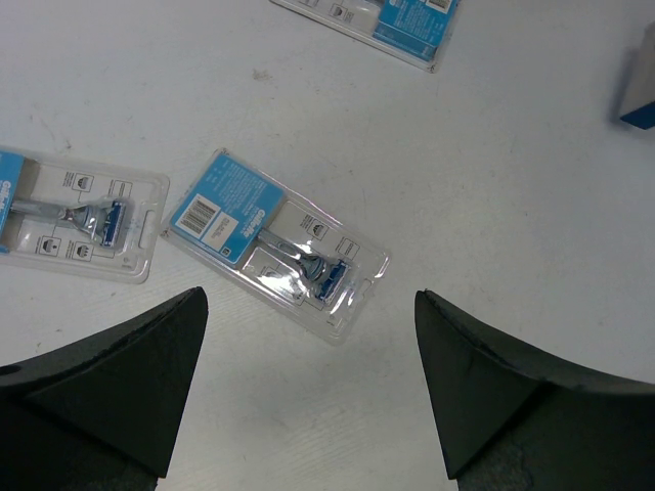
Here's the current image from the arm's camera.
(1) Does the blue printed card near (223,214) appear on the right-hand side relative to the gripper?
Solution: no
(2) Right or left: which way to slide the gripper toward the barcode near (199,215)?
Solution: left
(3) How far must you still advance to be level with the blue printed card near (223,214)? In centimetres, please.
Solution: 16.4 cm
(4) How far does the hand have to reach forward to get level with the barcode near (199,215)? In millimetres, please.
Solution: 161 mm
